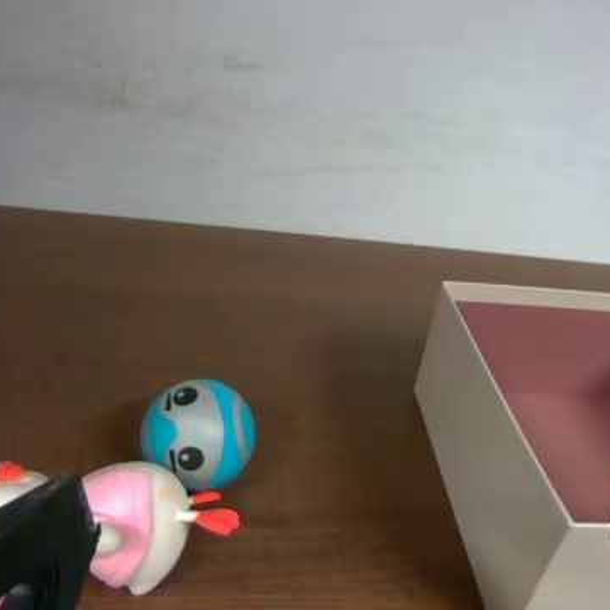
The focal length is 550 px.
required gripper move to reach the pink-white duck toy located at (143,502): 0.09 meters to the left / 0.11 meters down / 0.10 meters forward
gap fingertips the blue ball-shaped toy located at (199,438): 0.19 meters
